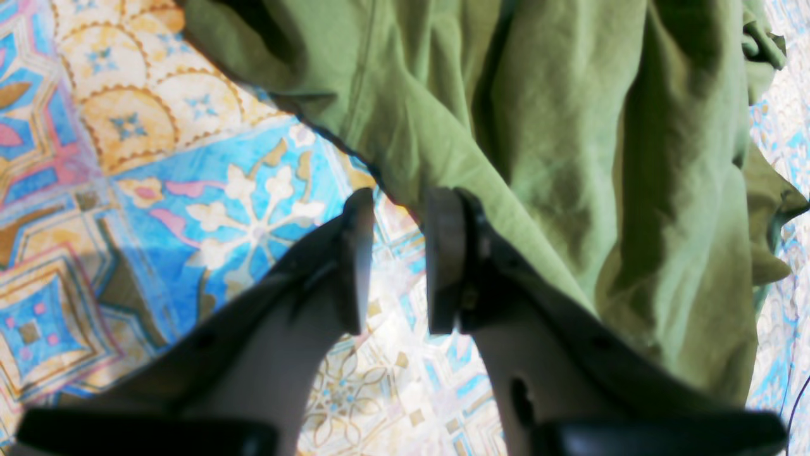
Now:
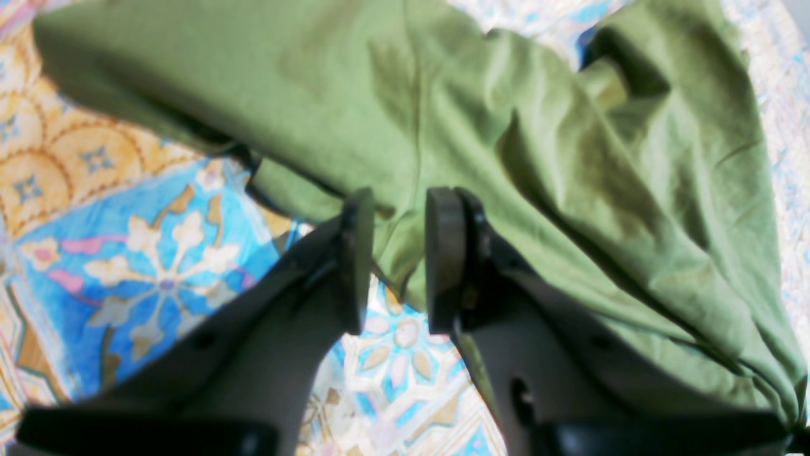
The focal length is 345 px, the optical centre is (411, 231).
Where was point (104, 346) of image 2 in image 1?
[201, 286]
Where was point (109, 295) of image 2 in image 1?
[208, 238]
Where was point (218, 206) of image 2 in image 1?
[308, 162]
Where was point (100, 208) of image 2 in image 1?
[203, 154]
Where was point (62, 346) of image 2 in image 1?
[159, 282]
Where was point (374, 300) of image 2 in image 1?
hidden
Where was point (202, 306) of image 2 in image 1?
hidden
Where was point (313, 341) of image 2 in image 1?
on the gripper
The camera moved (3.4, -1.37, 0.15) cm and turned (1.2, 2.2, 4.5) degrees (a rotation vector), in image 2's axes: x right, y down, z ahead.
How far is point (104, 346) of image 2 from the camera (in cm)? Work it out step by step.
Same point in image 1: (201, 286)
Lens distortion: small
With the camera's turn undone = (201, 286) rotated by (-1.2, -2.2, -4.5) degrees = (187, 312)
Parallax in x = 187 − 104 = 83 px
Pixels from centre = 187 − 411 = -224 px
Depth = (focal length × move right − pixels from centre × move ahead) ÷ parallax = (345 × 3.4 − (-224) × 0.15) ÷ 83 = (1173 − (-33.6)) ÷ 83 = 1206.6 ÷ 83 = 14.5 cm
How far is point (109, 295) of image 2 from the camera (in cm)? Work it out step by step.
Same point in image 1: (208, 238)
Lens distortion: small
With the camera's turn undone = (208, 238) rotated by (-1.2, -2.2, -4.5) degrees = (191, 262)
Parallax in x = 191 − 109 = 82 px
Pixels from centre = 191 − 411 = -220 px
Depth = (focal length × move right − pixels from centre × move ahead) ÷ parallax = (345 × 3.4 − (-220) × 0.15) ÷ 82 = (1173 − (-33)) ÷ 82 = 1206 ÷ 82 = 14.7 cm
